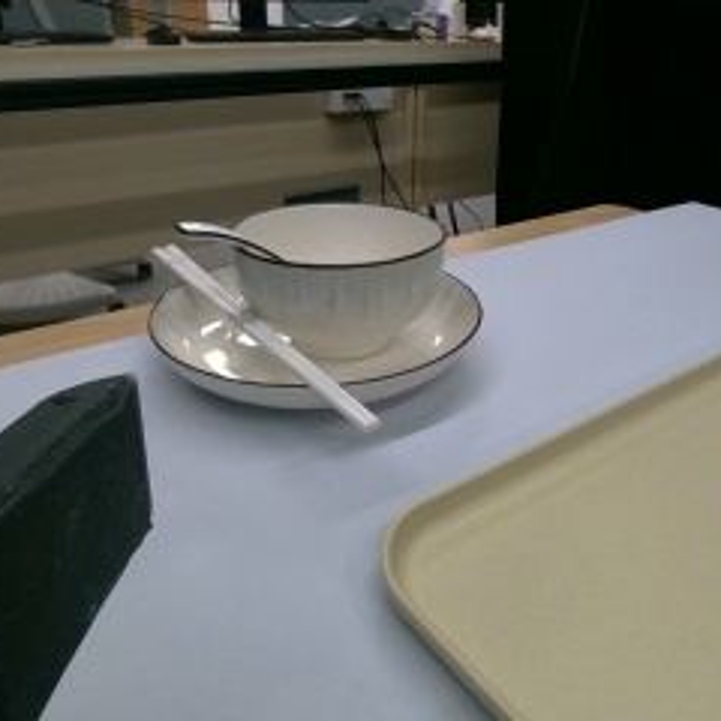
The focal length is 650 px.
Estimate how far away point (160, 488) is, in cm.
27.2
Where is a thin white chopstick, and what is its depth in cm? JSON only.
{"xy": [340, 398], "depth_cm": 26.9}
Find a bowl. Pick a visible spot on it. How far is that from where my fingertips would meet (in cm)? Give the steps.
Where the fingertips would meet: pixel (431, 404), depth: about 11.4 cm
Bowl: pixel (349, 280), depth: about 30.2 cm
Forward = object depth - fingertip depth = 30.2 - 11.4 = 18.8 cm
Right of the fingertips: about -2.2 cm
Down from the fingertips: about -4.4 cm
Total distance = sqrt(forward^2 + right^2 + down^2) = sqrt(18.8^2 + (-2.2)^2 + (-4.4)^2) = 19.4 cm
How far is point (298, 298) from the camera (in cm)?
30.8
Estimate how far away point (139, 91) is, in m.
1.165
